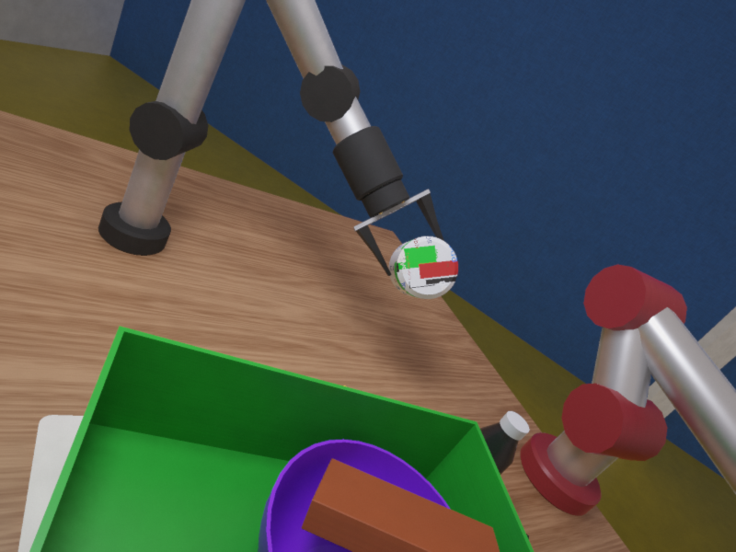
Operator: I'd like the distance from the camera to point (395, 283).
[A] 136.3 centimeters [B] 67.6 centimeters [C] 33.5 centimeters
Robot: [B]
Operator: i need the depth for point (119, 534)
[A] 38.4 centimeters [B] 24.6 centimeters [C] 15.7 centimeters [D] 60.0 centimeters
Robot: [A]
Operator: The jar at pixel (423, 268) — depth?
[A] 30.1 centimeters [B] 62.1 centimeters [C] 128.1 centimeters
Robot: [B]
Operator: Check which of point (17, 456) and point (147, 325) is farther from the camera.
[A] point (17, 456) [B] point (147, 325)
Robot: [B]
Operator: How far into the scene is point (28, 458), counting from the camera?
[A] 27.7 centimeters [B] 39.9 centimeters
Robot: [B]
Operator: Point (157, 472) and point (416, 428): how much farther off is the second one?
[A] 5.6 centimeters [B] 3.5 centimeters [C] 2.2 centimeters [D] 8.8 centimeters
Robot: [D]
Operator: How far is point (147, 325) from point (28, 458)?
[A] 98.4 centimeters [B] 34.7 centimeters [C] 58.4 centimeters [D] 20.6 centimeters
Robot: [D]
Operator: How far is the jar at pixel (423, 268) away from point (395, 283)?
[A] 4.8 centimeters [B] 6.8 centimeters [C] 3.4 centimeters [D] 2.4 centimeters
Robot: [B]
